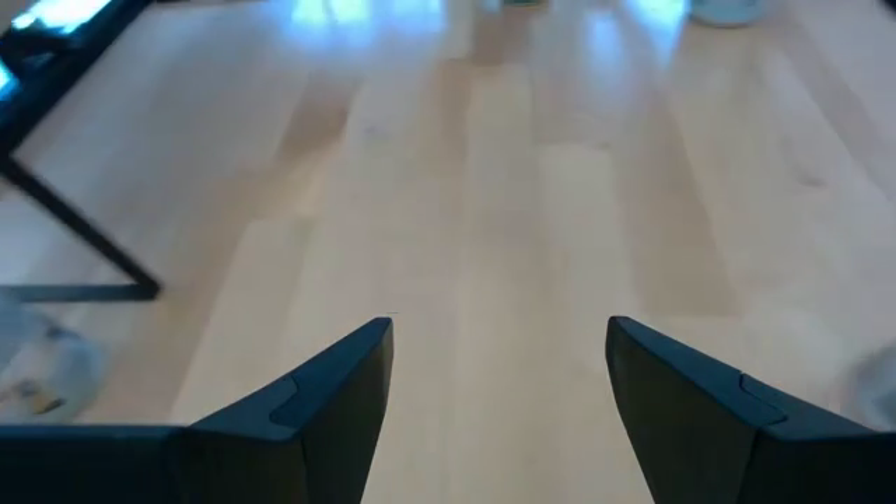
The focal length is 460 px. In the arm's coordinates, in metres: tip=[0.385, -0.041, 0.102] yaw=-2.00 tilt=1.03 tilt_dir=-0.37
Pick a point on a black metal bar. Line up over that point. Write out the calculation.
Black metal bar: pixel (142, 291)
Going straight down, the gripper lands at: (502, 458)
Gap right in the picture ~ -0.206 m
Gap up in the picture ~ 0.096 m
Picture right, in the arm's axes = (cos(yaw), sin(yaw)) = (cos(-2.00), sin(-2.00)) = (-0.416, -0.909)
Picture up, in the arm's axes = (-sin(yaw), cos(yaw)) = (0.909, -0.416)
Move = gap right * picture right + gap up * picture up = -0.206 * (-0.416, -0.909) + 0.096 * (0.909, -0.416) = (0.173, 0.147) m
Target = tip + move = (0.385, -0.041) + (0.173, 0.147) = (0.558, 0.106) m
Length of the move = sqrt(0.173**2 + 0.147**2) = 0.227 m
Already lined up (within 0.02 m)? 0.227 >= 0.02, so no
